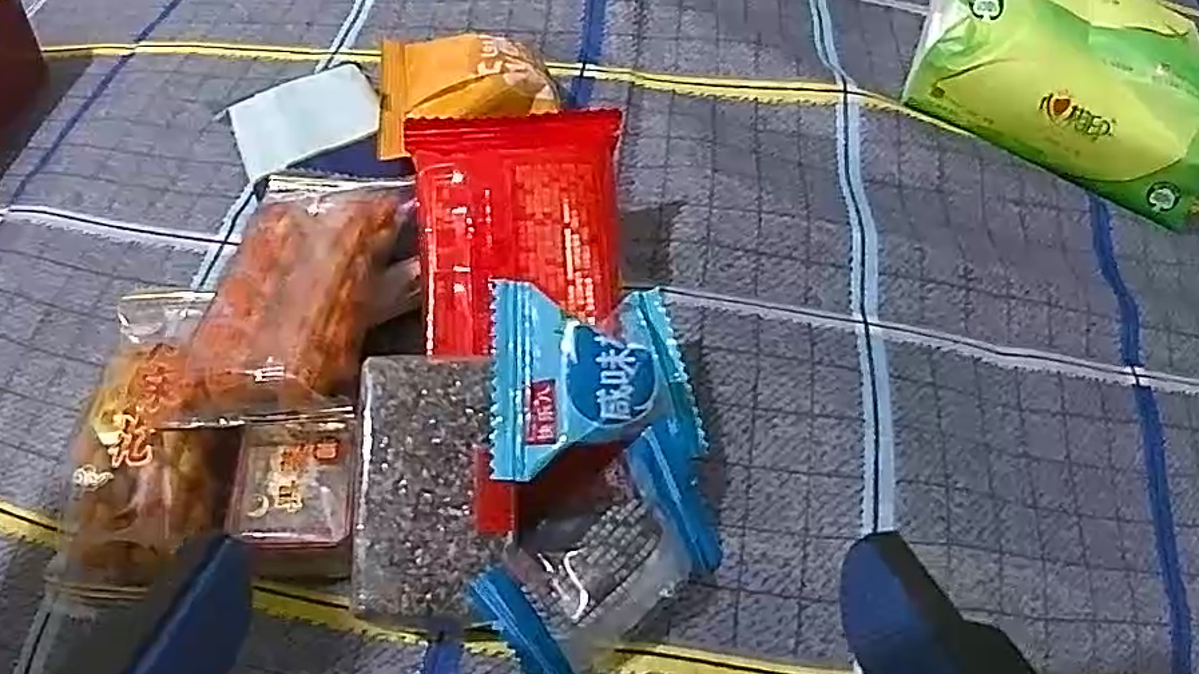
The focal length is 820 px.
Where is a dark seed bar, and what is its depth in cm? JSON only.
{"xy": [419, 478], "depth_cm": 17.2}
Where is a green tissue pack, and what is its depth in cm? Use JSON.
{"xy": [1067, 83], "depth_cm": 25.5}
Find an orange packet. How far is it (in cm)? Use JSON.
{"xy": [465, 76], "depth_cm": 26.1}
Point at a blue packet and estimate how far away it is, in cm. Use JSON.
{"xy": [592, 377], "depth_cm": 17.7}
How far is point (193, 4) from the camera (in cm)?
35.7
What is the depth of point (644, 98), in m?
0.30
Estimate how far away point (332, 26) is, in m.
0.34
